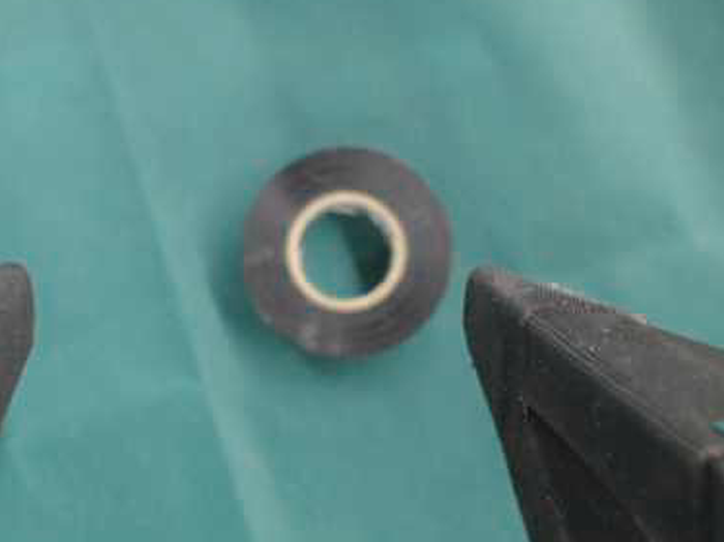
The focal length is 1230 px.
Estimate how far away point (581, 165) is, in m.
0.409
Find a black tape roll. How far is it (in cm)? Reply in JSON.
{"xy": [366, 182], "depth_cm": 39.4}
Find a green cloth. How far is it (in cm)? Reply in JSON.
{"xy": [86, 8], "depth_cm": 42.6}
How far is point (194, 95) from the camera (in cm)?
42.0
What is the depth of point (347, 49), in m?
0.418
